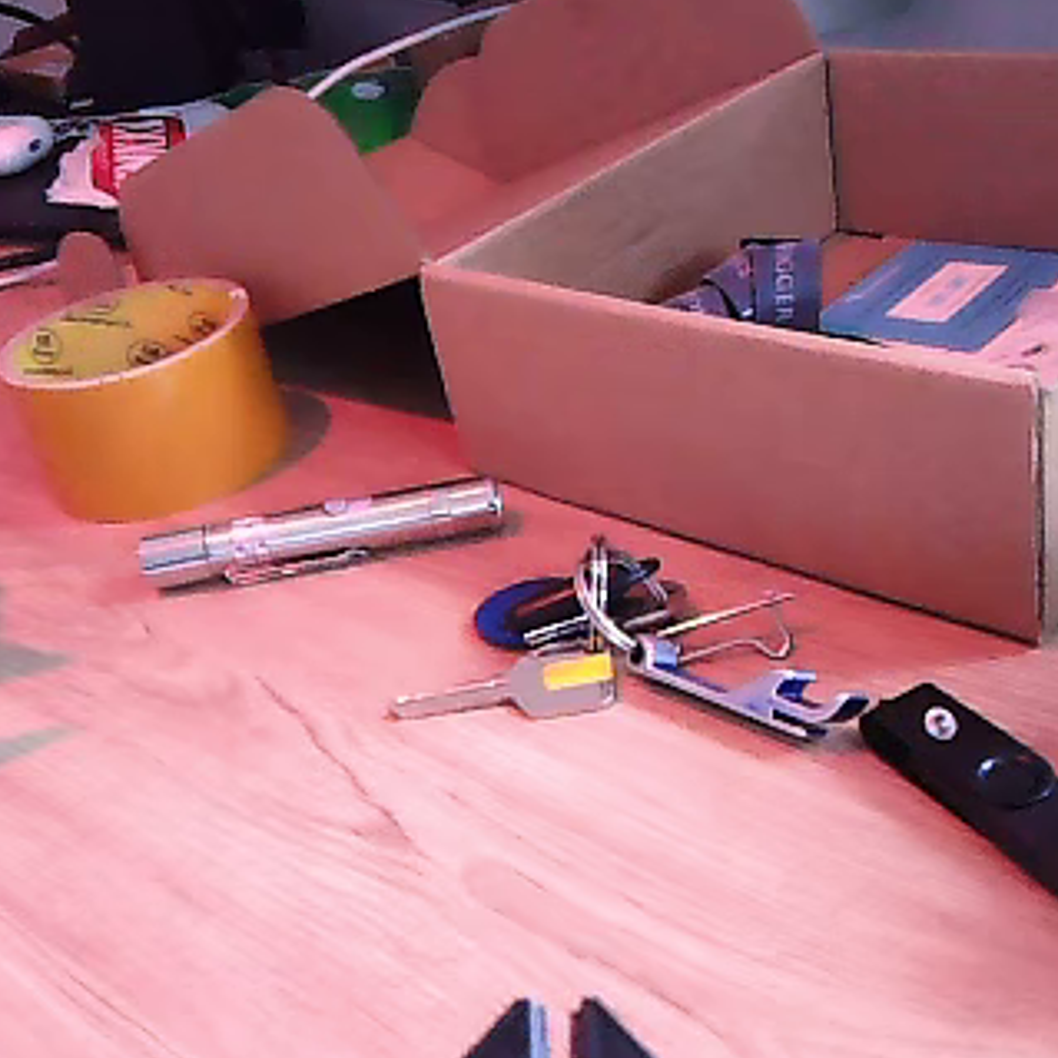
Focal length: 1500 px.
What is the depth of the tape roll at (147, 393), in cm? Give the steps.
Real size ≈ 8.0 cm
Edges: (34, 438), (266, 360)
Size in the image = √((266 - 34)² + (438 - 360)²) = 245 px
Distance from the camera = focal length × real size / size in the image = 1500 × 8.0 / 245 = 49.0 cm
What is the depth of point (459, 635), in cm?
41.6
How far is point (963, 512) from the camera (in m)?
0.351
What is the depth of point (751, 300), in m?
0.484
